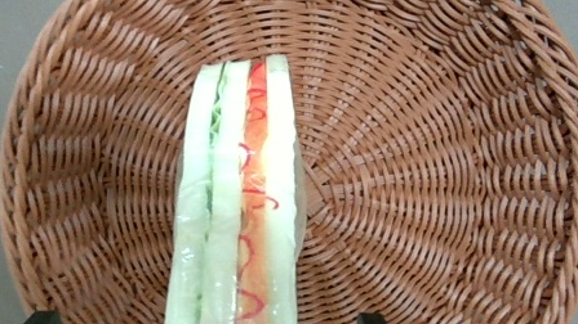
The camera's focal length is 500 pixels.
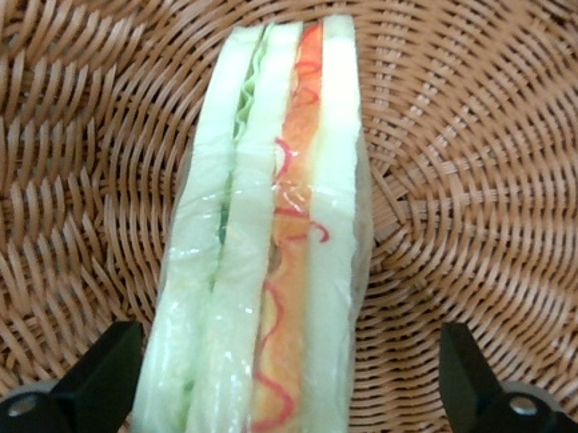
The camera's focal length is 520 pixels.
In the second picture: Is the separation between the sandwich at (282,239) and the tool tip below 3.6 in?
Yes
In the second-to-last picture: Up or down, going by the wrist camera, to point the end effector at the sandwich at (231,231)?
Up, toward the sandwich at (231,231).
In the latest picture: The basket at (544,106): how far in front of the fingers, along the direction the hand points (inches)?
That'd be 2.2 in.
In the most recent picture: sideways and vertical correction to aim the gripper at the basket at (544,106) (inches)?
You'd go 3.8 in to the right and 2.7 in up.
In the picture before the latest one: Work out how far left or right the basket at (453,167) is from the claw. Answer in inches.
5.0 in to the right to line up with the basket at (453,167).
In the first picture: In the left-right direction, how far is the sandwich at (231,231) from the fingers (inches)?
Should be 0.2 in to the right.
